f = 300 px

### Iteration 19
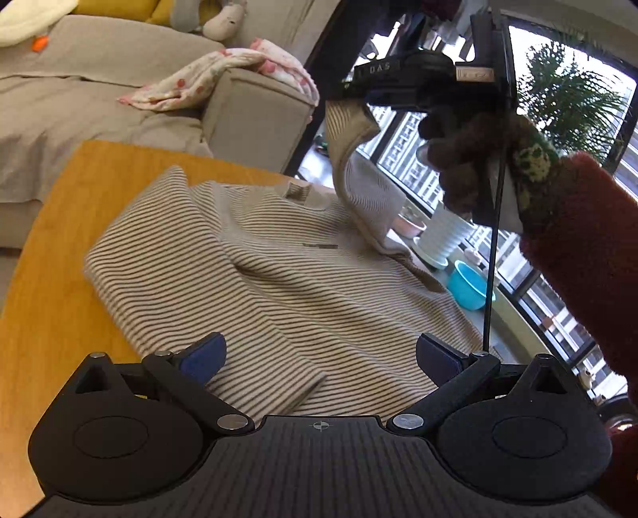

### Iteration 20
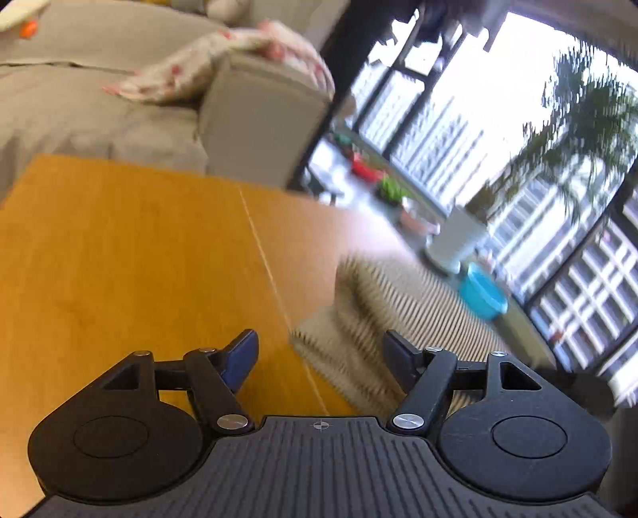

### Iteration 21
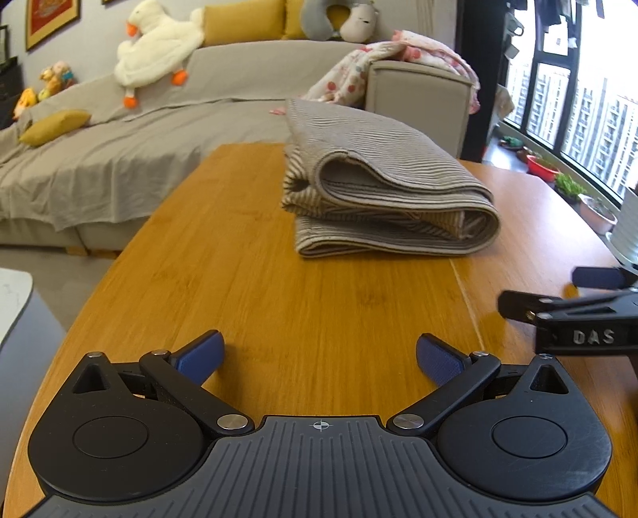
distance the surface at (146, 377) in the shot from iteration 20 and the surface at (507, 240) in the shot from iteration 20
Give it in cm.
roughly 222.5 centimeters
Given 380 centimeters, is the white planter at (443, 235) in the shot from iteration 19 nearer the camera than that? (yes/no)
yes
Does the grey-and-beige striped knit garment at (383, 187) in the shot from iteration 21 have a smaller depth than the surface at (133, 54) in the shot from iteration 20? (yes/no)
yes
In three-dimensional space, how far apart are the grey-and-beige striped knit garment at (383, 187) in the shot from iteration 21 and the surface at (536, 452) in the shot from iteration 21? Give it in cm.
roughly 17.1 centimeters
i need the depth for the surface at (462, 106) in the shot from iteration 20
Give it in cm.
roughly 200.3 centimeters
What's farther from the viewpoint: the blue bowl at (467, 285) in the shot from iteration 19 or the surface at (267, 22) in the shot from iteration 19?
the blue bowl at (467, 285) in the shot from iteration 19
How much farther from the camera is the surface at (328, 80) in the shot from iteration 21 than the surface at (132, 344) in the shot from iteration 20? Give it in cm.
60.6 centimeters
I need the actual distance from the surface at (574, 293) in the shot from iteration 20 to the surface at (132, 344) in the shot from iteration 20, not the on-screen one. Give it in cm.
roughly 223.1 centimeters
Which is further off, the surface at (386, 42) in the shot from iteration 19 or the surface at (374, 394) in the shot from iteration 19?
the surface at (386, 42) in the shot from iteration 19
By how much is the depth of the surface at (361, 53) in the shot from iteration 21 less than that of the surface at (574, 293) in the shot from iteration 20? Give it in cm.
73.4 centimeters
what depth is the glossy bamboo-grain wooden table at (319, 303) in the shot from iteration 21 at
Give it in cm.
roughly 18.2 centimeters
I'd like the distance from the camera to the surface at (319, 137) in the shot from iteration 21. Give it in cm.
roughly 19.8 centimeters
